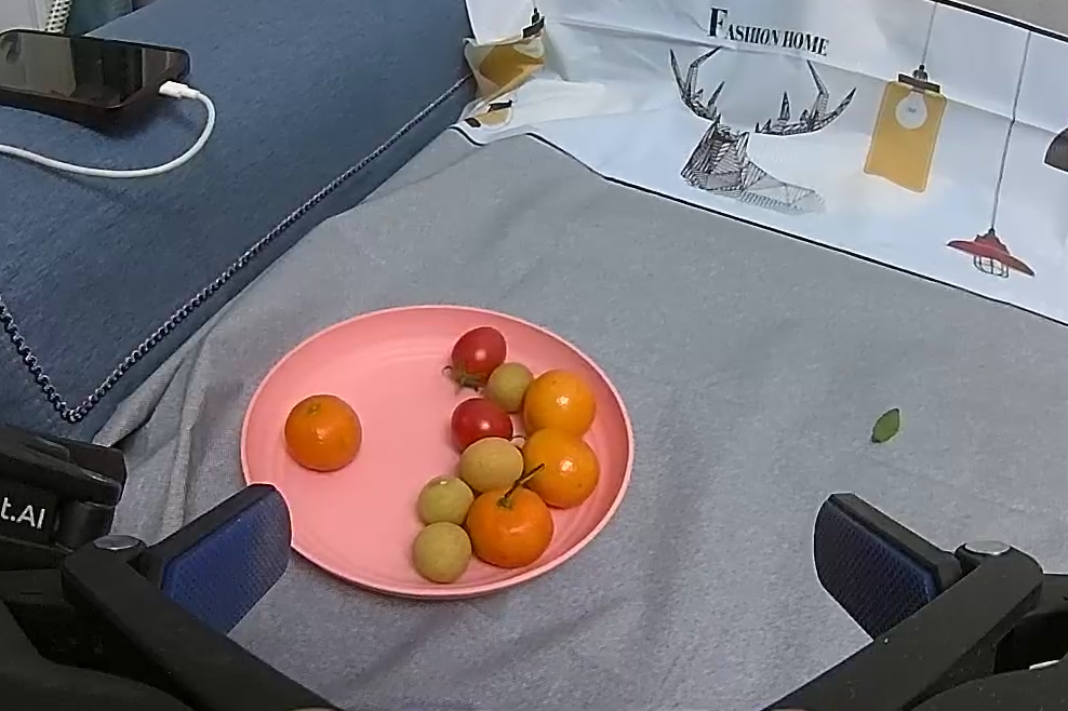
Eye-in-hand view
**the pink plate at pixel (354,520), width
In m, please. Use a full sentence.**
Measured across, the pink plate at pixel (354,520) comes to 0.197 m.

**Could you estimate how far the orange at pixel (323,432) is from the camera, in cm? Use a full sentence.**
From where the picture was taken, the orange at pixel (323,432) is about 38.6 cm away.

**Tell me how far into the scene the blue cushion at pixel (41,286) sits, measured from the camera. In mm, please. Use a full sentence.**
The distance between the lens and the blue cushion at pixel (41,286) is 333 mm.

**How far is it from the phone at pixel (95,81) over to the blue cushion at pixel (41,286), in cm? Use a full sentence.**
The vector from the phone at pixel (95,81) to the blue cushion at pixel (41,286) has a length of 12.6 cm.

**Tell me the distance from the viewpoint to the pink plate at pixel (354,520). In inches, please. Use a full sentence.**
Looking through the camera, the pink plate at pixel (354,520) is about 14.8 in away.

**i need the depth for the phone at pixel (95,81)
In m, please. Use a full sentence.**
The camera is separated from the phone at pixel (95,81) by 0.384 m.

